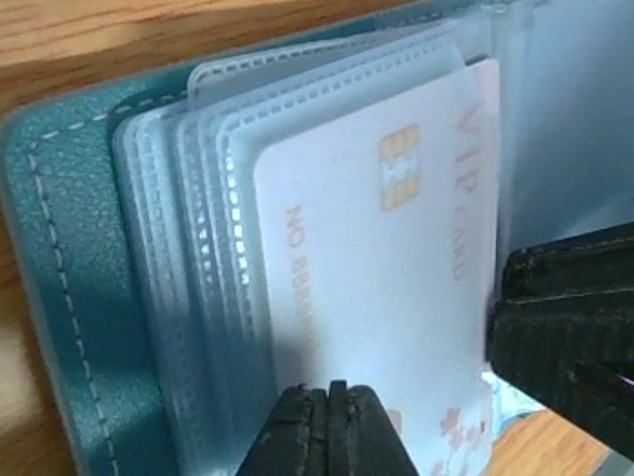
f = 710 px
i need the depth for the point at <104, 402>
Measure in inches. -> Roughly 3.4 in.
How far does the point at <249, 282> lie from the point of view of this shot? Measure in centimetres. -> It's 8.7 cm away.
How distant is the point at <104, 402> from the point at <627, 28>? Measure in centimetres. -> It's about 12.0 cm.
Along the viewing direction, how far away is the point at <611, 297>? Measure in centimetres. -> It's roughly 12.2 cm from the lens.
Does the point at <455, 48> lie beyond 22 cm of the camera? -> no
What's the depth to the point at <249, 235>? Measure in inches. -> Around 3.3 in.
